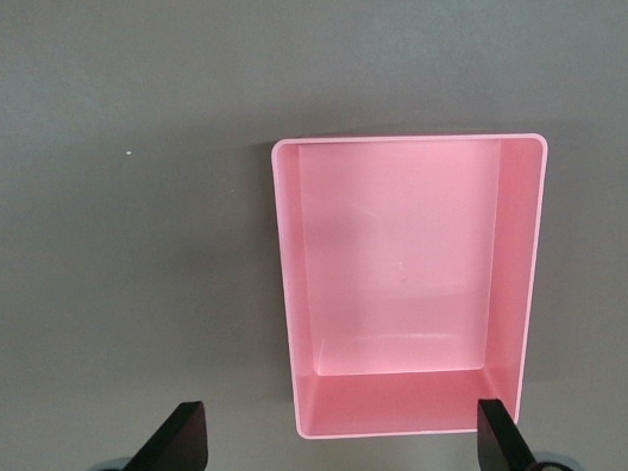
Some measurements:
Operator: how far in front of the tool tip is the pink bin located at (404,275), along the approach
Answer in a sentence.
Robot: In the pointing direction, the distance still to close between the jaws and the pink bin located at (404,275) is 0.379 m.
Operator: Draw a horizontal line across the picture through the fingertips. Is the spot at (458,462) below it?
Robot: Yes.
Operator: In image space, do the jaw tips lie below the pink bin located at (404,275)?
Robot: Yes.
